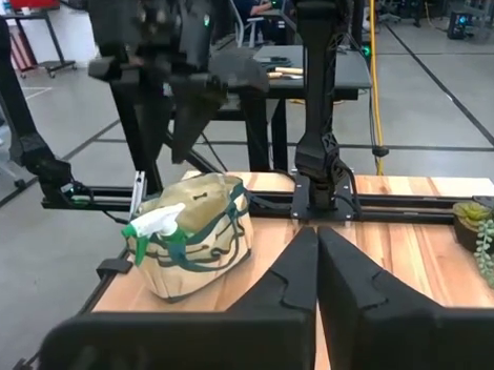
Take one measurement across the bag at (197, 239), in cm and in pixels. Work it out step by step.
Real size: about 17.4 cm
Endpoints: (169, 186), (218, 278)
Apparent size = sqrt((218 - 169)^2 + (278 - 186)^2) = 104 px
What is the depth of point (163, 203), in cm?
53.7
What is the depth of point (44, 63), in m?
5.189
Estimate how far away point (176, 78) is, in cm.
31.7
